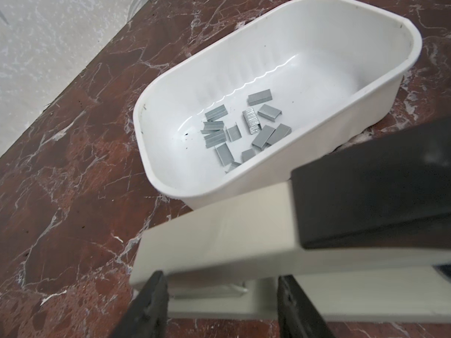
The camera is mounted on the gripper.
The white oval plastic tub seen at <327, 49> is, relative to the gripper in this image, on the right.
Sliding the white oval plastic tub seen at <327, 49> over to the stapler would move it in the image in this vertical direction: down.
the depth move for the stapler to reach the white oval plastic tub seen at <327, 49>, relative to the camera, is farther
